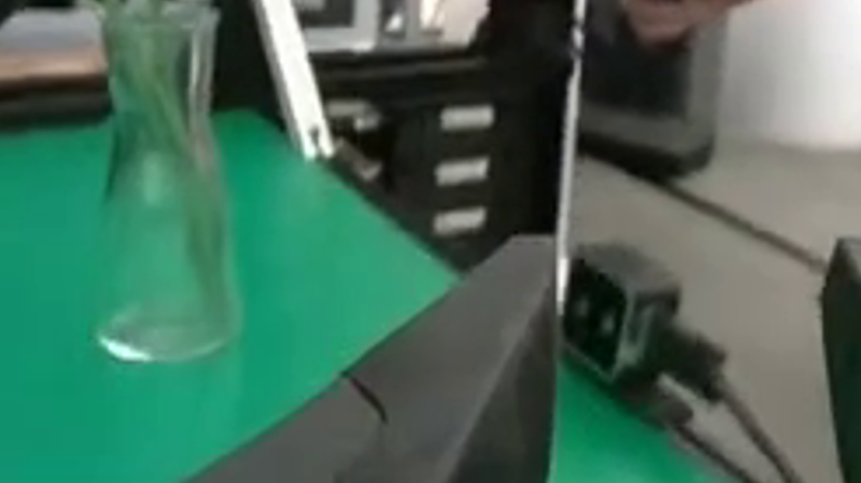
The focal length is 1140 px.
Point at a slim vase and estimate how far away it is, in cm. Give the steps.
Position in the image: (169, 222)
Endpoints: (106, 183), (222, 183)
Span in pixels = 222 − 106 = 116 px
Actual span ≈ 4.7 cm
Distance from the camera = focal length × actual span / span in pixels = 1140 × 4.7 / 116 = 46.2 cm
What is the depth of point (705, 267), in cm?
282.4
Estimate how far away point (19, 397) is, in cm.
45.9
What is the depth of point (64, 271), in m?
0.571
